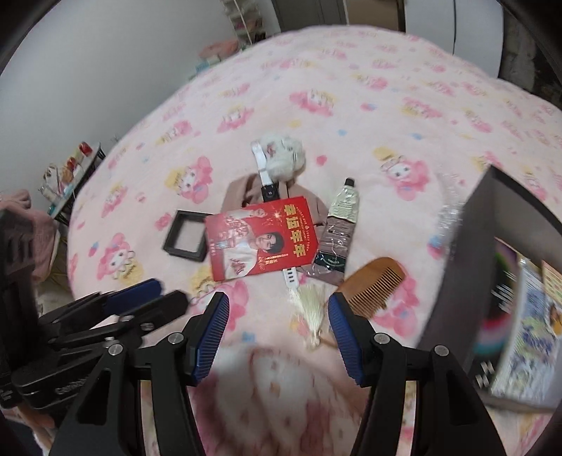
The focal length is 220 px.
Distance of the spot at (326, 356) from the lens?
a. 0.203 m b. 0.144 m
a. 0.203 m
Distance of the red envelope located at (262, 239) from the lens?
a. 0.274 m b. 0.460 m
a. 0.274 m
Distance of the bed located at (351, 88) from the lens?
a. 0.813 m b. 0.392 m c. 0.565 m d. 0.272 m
b. 0.392 m
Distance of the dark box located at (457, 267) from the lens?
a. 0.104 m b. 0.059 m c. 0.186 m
c. 0.186 m
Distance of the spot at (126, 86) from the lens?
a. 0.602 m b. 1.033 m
b. 1.033 m
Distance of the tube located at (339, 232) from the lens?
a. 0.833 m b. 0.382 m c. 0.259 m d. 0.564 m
c. 0.259 m
